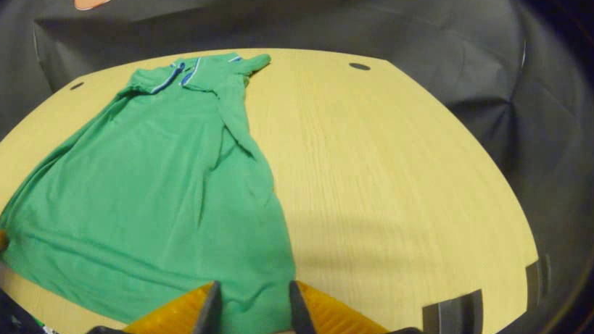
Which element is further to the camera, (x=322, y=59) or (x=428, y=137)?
(x=322, y=59)

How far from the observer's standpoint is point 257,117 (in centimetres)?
30.4

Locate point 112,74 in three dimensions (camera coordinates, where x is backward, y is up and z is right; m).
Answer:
(-0.486, 0.346, -0.538)

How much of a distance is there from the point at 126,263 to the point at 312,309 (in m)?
0.149

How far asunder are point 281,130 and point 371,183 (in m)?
0.129

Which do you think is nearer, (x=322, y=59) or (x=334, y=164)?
(x=334, y=164)

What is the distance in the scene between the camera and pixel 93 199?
170 millimetres

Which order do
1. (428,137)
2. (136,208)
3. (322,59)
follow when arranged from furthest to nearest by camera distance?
(322,59) > (428,137) > (136,208)

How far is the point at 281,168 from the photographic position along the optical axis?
0.774ft

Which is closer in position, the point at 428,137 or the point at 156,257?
the point at 156,257

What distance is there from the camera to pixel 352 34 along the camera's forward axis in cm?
59.4

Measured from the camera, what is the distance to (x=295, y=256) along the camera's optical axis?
16.7cm

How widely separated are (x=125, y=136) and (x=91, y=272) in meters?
0.210

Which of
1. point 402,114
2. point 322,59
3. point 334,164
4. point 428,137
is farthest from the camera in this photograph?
point 322,59

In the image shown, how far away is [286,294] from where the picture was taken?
0.140 meters

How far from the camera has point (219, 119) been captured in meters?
0.285

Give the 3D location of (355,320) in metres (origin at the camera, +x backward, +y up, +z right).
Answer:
(-0.088, -0.084, 0.033)

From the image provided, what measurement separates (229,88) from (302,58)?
294 mm

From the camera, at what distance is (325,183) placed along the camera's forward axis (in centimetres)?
22.6

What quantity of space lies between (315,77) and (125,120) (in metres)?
0.360

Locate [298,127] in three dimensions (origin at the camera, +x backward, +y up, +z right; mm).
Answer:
(-293, 57, 3)

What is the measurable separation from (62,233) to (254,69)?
0.447 meters

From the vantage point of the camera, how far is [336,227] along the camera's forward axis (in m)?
0.191
